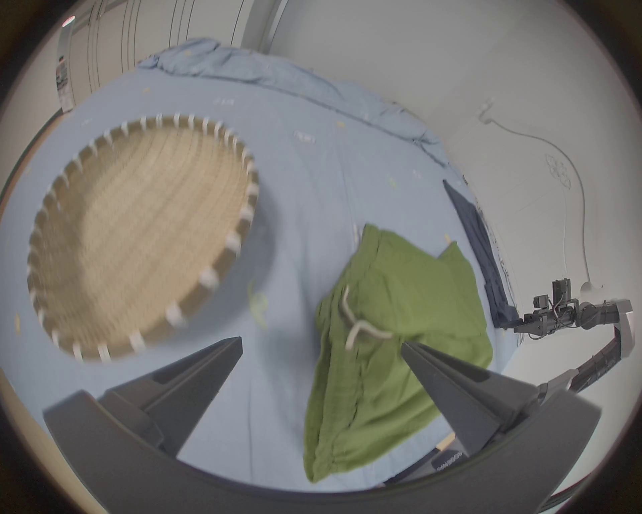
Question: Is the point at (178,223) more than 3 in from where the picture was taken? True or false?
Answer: true

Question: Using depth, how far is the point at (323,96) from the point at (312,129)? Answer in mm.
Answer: 262 mm

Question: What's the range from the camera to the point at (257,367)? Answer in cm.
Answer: 15.1 cm

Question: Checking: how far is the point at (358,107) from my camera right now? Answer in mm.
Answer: 503 mm

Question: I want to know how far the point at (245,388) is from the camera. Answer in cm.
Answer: 13.8 cm

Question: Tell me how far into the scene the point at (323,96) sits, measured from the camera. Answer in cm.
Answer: 45.9 cm

